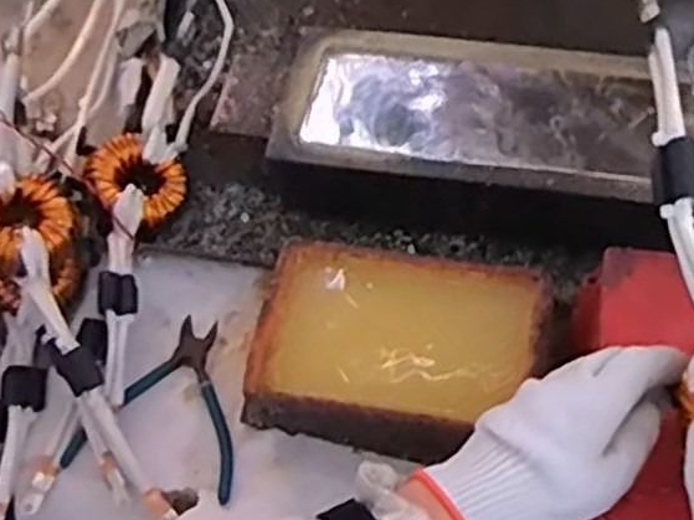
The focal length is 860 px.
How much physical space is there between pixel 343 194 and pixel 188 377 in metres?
0.258

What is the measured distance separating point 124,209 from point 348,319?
0.689 ft

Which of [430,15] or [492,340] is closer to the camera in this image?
[492,340]

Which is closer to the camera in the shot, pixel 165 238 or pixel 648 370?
pixel 648 370

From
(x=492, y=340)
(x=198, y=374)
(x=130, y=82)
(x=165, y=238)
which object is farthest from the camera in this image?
(x=130, y=82)

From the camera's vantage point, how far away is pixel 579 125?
0.660 metres

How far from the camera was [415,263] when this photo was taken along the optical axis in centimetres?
63.5

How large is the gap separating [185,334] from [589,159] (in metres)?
0.337

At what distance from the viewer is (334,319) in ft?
2.034

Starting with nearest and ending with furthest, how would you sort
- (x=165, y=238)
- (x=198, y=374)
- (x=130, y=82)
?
(x=198, y=374)
(x=165, y=238)
(x=130, y=82)

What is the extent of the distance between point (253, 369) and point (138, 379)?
4.70 inches

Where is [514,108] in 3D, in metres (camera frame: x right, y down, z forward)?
(0.132, -0.117, 0.676)

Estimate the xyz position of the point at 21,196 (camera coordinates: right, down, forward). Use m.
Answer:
(-0.243, -0.046, 0.678)

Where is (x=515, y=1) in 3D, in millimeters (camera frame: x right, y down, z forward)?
(167, -250, 857)

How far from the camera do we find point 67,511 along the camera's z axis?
0.622m

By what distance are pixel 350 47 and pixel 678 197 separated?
1.176 ft

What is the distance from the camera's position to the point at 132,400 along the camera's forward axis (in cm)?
66.6

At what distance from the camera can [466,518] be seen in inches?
16.08

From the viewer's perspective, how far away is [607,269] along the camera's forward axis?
0.552m

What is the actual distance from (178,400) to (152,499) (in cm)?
8.3

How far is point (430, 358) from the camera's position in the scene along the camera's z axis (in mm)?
593

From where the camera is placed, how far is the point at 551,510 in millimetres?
411

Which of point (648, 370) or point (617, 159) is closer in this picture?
point (648, 370)
